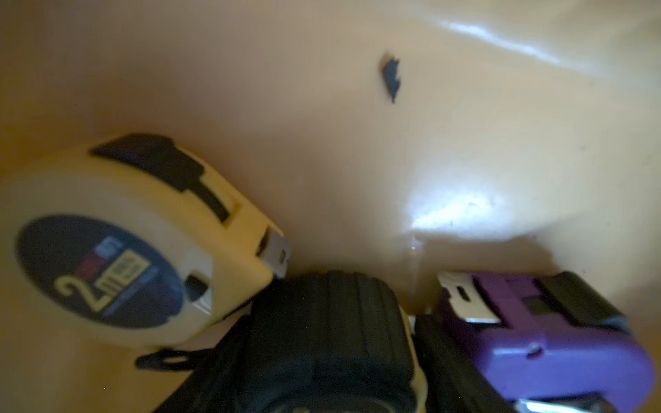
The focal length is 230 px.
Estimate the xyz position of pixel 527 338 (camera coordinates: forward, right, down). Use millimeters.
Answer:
(66, 57, 37)

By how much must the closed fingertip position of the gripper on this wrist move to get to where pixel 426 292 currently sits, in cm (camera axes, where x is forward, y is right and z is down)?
(0.4, 4.0, -1.4)

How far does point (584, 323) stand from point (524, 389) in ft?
0.09

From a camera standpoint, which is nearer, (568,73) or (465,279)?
(568,73)

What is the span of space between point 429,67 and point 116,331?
111 mm

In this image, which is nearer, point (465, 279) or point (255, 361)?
point (255, 361)

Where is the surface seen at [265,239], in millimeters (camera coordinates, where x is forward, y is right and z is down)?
(71, -20, 11)

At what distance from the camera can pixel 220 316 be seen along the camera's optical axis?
0.07 metres

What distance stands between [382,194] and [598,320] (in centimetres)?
7.3

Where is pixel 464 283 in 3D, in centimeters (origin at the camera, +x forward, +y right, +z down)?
(8.3, 4.7, 2.7)

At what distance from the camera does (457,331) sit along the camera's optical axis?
2.93 inches

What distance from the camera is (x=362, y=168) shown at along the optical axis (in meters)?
0.07

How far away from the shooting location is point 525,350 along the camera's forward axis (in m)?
0.07

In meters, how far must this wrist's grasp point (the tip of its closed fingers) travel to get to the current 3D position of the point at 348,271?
0.03

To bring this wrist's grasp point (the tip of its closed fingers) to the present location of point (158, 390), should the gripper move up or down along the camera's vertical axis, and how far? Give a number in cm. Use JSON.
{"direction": "down", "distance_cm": 3.5}

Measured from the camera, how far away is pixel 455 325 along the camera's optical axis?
75 mm

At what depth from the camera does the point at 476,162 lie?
0.241 ft

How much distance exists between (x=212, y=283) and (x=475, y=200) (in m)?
0.09

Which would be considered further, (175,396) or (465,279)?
(465,279)

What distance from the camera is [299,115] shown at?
2.64 inches

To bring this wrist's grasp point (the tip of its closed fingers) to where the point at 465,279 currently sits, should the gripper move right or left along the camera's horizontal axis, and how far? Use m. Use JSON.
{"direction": "right", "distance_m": 0.048}

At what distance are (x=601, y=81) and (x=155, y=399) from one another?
206 millimetres

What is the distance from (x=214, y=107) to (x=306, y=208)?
0.130ft

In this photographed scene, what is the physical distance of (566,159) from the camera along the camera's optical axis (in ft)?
0.24

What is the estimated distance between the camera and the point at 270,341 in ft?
0.22
